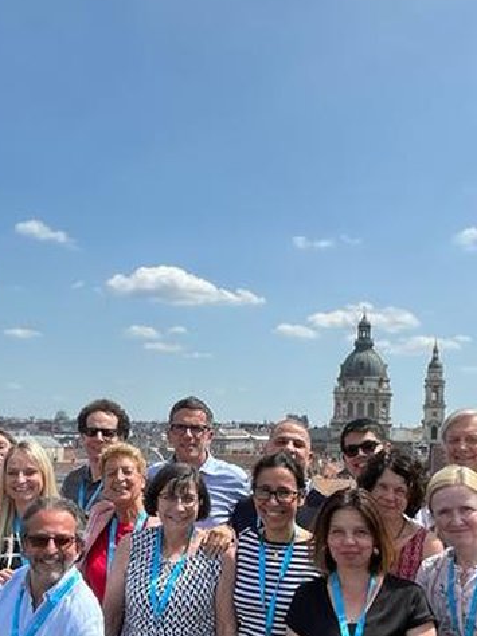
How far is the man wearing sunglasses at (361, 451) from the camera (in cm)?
376.0
